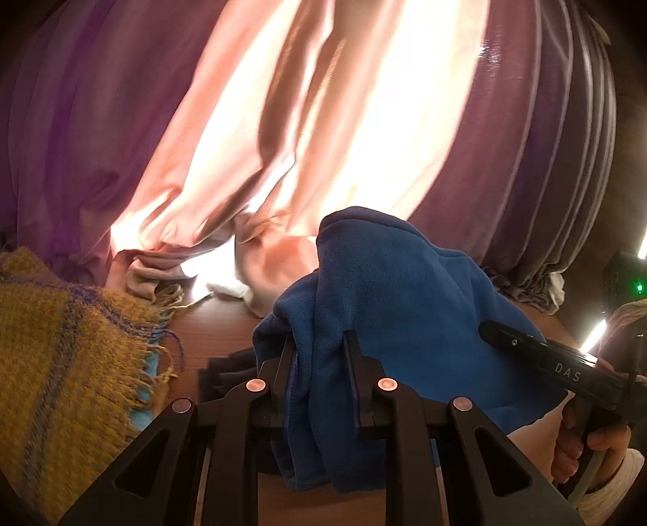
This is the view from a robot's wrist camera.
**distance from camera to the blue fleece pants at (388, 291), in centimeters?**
around 11.2 centimeters

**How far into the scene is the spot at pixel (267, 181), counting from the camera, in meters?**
around 0.273 meters

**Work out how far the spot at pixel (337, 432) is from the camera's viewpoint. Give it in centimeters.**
around 8.6 centimeters

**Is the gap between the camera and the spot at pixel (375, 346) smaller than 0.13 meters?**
yes

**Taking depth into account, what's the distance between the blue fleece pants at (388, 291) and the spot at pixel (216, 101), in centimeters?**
around 29.7 centimeters

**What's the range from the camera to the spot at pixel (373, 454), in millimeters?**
around 78 millimeters

